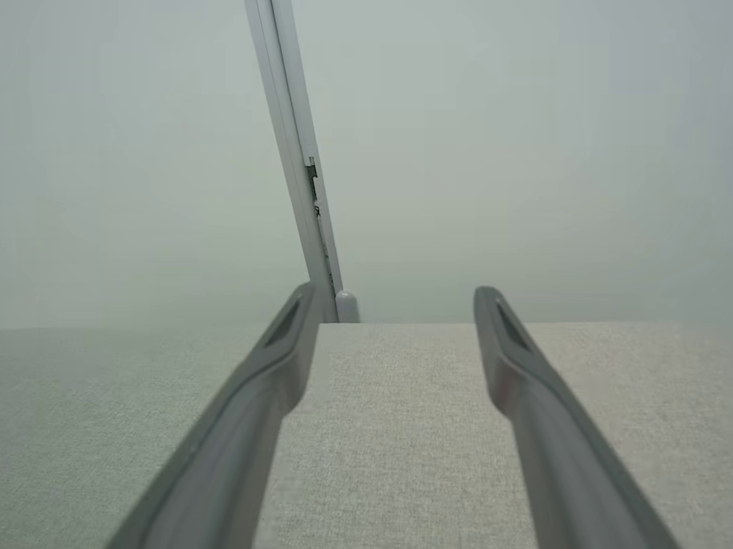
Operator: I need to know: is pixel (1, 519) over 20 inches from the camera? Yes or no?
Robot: no
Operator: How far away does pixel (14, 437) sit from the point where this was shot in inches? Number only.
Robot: 14.0
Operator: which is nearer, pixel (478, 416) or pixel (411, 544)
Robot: pixel (411, 544)
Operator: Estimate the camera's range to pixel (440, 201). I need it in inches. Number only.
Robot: 24.9
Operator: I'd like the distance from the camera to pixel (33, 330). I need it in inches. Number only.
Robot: 23.0
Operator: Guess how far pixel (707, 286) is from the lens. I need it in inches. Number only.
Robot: 23.1
